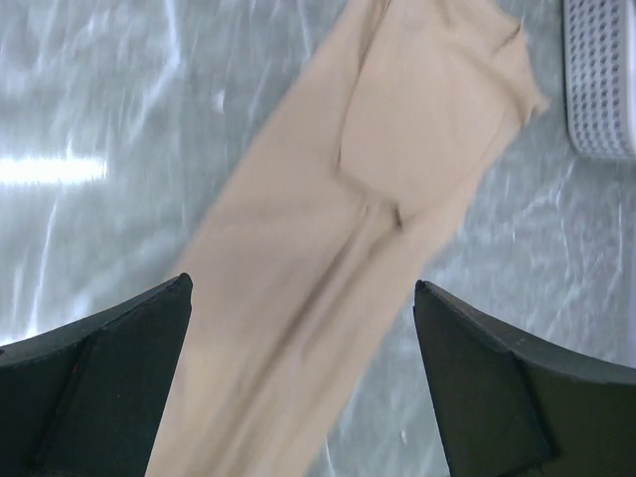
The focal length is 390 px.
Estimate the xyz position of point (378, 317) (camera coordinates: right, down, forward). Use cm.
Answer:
(6.2, 7.7, 39.0)

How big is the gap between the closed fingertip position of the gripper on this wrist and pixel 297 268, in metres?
0.20

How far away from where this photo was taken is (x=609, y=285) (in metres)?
0.56

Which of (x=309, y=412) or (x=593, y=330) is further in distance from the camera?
(x=593, y=330)

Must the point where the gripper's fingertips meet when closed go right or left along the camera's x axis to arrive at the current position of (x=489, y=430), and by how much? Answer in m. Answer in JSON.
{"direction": "right", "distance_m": 0.044}

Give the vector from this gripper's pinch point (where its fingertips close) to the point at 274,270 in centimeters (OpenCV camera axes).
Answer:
(-3.0, 0.8, 19.0)

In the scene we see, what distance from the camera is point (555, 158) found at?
18.93 inches

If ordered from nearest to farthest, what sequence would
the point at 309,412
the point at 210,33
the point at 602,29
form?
the point at 210,33 < the point at 309,412 < the point at 602,29

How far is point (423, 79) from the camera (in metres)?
0.39

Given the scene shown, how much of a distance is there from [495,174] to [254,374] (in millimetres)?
337

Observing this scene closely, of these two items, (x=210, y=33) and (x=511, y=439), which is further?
(x=210, y=33)

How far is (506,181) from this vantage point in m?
0.45

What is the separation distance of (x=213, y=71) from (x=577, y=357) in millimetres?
305

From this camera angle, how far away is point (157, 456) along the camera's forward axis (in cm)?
31.3

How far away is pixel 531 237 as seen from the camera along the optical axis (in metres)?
0.48

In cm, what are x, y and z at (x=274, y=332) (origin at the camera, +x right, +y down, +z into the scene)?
(-3.7, 8.1, 34.5)

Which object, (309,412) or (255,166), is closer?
(255,166)

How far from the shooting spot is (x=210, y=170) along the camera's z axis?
308 millimetres

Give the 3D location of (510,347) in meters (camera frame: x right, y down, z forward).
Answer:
(0.042, 0.023, 0.083)

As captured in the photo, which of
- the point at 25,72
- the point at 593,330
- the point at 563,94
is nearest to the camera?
the point at 25,72

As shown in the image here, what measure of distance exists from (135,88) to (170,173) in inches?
2.53

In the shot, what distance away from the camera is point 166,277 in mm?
303

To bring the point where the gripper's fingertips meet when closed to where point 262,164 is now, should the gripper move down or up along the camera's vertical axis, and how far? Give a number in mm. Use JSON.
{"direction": "up", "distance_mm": 81}

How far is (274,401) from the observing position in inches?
13.81

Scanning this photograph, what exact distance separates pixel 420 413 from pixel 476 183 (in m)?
0.26

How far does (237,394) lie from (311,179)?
19.8cm

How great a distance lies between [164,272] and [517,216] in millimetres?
396
